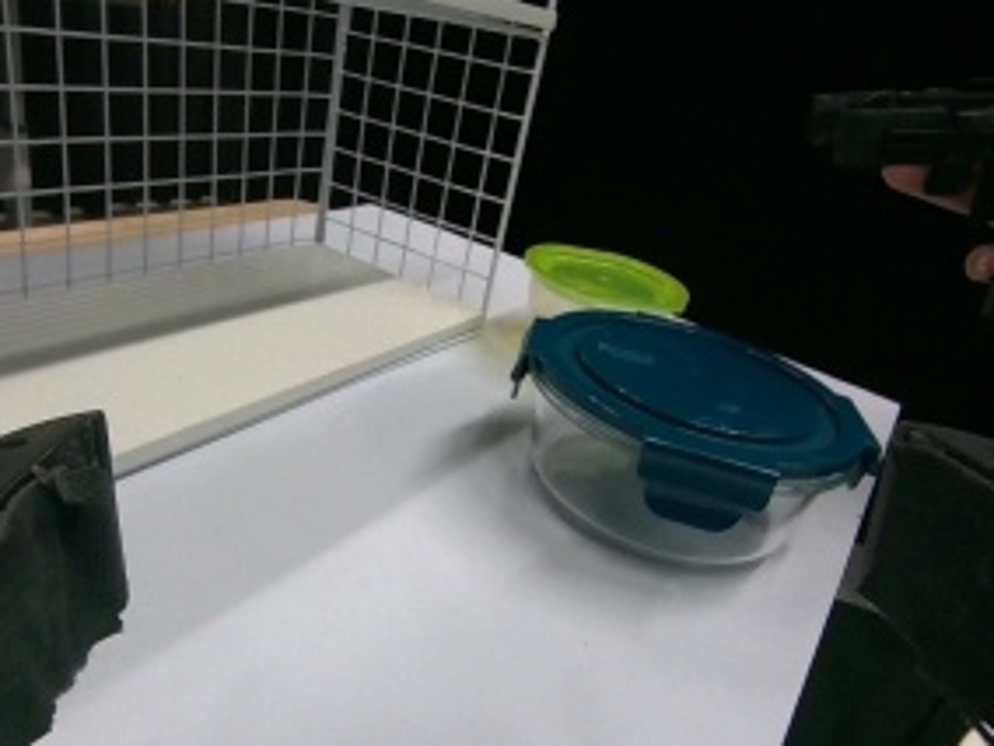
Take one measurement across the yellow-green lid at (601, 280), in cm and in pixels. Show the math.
Real span ≈ 10.0 cm
Edges: (530, 266), (688, 297)
Apparent span = √((688 - 530)² + (297 - 266)²) = 161 px
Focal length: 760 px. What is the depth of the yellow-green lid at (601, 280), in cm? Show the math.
Distance = focal length · real span / apparent span = 760 · 10.0 / 161 = 47.2 cm
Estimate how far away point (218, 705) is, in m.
0.23
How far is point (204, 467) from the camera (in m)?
0.33
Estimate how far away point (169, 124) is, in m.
0.55
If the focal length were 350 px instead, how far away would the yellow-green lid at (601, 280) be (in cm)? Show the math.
Distance = focal length · real span / apparent span = 350 · 10.0 / 161 = 21.7 cm
